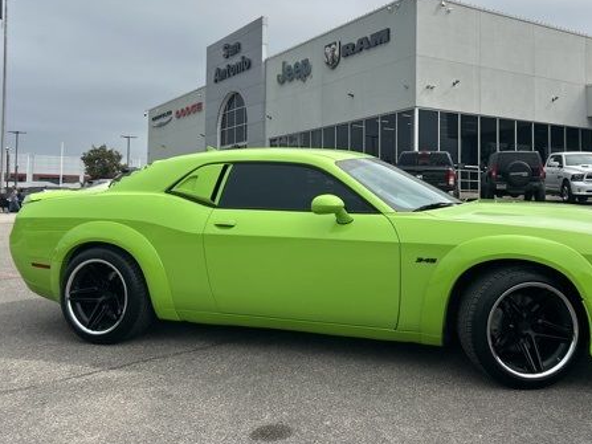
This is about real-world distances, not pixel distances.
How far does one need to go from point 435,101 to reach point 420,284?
2176 centimetres

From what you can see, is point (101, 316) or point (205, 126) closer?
point (101, 316)

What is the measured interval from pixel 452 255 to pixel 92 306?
2713 mm

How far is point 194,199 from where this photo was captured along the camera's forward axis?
4.50 metres

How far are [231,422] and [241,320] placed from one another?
1.14 metres

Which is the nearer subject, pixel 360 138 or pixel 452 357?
pixel 452 357

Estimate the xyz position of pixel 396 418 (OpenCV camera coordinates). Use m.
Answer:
(0.51, 0.99, 3.13)

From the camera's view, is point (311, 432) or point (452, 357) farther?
point (452, 357)

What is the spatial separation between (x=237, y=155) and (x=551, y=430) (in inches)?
108

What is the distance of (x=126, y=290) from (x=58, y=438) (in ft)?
5.07

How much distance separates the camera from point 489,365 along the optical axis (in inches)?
137

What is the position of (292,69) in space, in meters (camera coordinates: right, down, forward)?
(-0.21, -8.08, 32.14)

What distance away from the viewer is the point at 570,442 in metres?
2.82

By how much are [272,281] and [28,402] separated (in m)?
1.52

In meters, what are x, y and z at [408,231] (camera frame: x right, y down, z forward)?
(0.69, 0.06, 3.71)

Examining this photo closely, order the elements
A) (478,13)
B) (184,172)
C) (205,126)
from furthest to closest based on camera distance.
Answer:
(205,126), (478,13), (184,172)

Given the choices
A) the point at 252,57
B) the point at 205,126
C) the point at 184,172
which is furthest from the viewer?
the point at 205,126

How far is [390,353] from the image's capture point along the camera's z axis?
4144 mm

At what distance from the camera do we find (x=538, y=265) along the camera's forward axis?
347cm

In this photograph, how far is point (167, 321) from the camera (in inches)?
205

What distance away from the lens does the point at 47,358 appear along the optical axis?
4.33 metres

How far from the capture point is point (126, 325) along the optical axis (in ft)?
14.8

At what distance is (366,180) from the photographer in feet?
13.7
